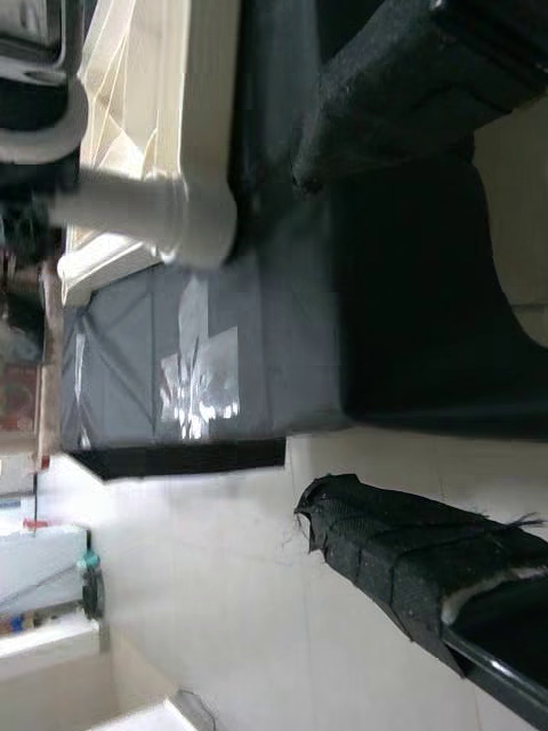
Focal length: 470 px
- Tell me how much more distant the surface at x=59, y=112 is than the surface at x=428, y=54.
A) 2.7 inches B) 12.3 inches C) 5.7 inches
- C)
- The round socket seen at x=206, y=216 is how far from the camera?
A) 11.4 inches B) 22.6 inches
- A)
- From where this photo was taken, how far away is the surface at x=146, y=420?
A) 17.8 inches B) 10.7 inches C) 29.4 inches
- A)
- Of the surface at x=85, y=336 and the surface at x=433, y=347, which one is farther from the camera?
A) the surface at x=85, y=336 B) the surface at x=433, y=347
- A)
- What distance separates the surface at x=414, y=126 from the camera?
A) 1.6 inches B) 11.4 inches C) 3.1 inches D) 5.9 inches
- C)
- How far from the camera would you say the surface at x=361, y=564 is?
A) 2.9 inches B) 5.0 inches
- A)
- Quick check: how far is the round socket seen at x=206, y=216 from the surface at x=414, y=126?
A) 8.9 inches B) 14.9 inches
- A)
